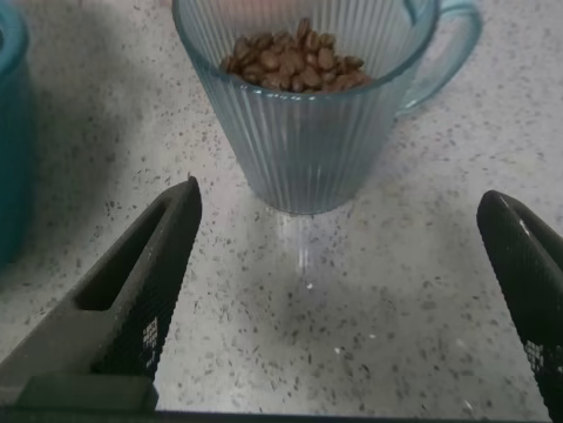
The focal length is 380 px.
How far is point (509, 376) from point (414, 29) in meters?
0.160

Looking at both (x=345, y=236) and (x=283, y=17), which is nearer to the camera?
(x=283, y=17)

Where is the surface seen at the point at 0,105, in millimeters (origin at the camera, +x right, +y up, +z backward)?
(-112, 42, -159)

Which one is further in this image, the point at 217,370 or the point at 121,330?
the point at 217,370

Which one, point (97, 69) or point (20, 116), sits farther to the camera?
point (97, 69)

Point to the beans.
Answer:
(291, 65)

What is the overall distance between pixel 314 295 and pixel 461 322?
74 millimetres

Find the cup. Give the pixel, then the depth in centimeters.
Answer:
(310, 118), 11.5 centimeters

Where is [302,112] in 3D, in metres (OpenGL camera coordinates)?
(0.006, 0.029, -0.113)

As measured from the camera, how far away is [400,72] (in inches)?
4.27

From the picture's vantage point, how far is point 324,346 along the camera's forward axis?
0.597 feet

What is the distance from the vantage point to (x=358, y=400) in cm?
17.2

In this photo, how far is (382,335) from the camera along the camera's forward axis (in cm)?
18.2

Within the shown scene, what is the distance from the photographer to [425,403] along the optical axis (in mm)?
170

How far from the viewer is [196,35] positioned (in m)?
0.141

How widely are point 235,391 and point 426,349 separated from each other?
0.304ft

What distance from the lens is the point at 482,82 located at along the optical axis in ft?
0.772

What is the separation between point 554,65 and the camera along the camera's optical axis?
239mm

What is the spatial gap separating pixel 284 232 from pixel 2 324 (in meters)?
0.144
